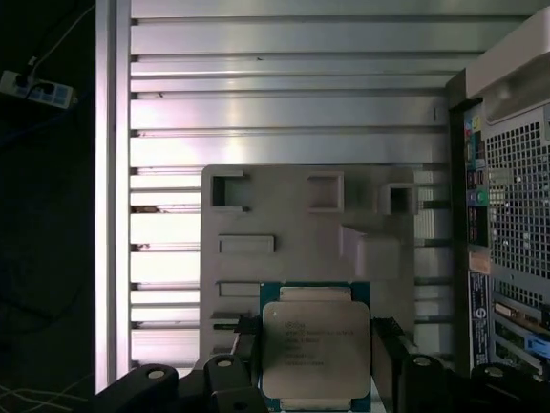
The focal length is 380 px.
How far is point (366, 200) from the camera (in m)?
0.388
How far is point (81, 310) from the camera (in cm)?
119.1
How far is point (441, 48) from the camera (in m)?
0.400
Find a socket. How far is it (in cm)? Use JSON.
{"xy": [61, 97], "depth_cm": 119.8}
